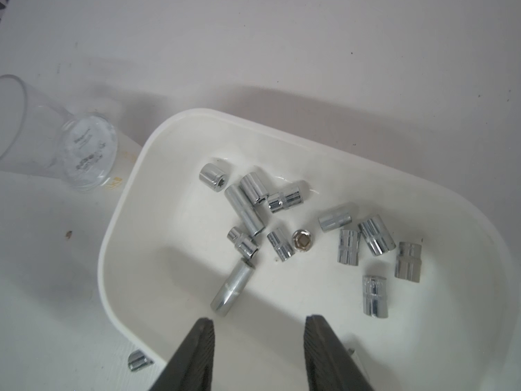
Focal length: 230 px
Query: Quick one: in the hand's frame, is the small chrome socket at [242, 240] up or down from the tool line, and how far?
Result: 4.3 cm down
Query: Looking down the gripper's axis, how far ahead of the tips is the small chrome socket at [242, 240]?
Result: about 10.4 cm
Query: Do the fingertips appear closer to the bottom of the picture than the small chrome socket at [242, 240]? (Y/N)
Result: Y
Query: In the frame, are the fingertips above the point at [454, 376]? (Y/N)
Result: Y
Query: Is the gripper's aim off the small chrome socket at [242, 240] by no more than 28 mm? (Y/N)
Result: N
